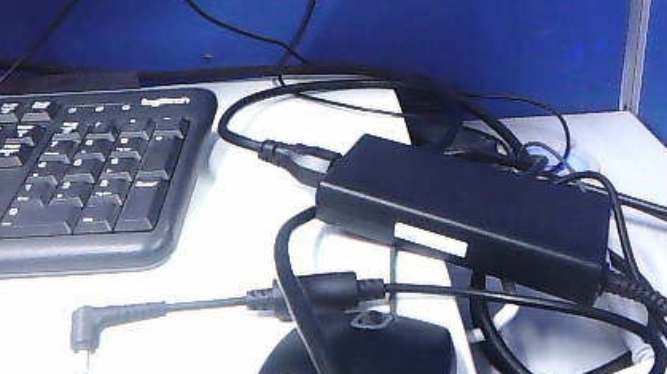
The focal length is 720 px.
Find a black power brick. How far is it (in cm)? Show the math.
Location: (503, 223)
Opposite edges: (326, 175), (605, 251)
Apparent size = sqrt((605 - 326)^2 + (251 - 175)^2) = 289 px
Physical size: about 13.2 cm
Depth = focal length * physical size / apparent size = 720 * 13.2 / 289 = 32.9 cm
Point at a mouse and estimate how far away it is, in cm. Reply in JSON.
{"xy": [397, 360], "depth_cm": 23.0}
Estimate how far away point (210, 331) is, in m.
0.303
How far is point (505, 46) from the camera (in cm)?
60.6
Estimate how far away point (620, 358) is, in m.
0.360
